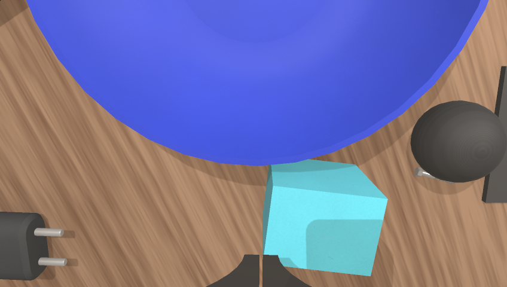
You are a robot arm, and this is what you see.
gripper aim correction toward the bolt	8.8 centimetres right / 1.3 centimetres up.
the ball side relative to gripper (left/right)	Right.
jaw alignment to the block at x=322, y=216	2.6 centimetres right / 0.8 centimetres up.
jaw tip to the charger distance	14.4 centimetres.
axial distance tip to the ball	3.8 centimetres.
